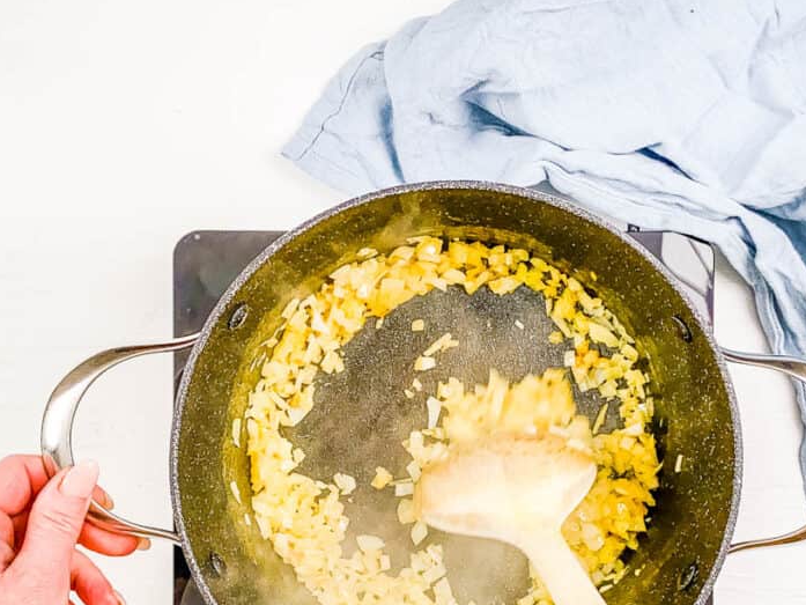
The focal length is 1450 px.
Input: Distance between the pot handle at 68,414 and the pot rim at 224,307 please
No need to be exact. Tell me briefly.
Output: Straight line: 87 millimetres.
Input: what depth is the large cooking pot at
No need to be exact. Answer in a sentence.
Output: It's about 784 millimetres away.
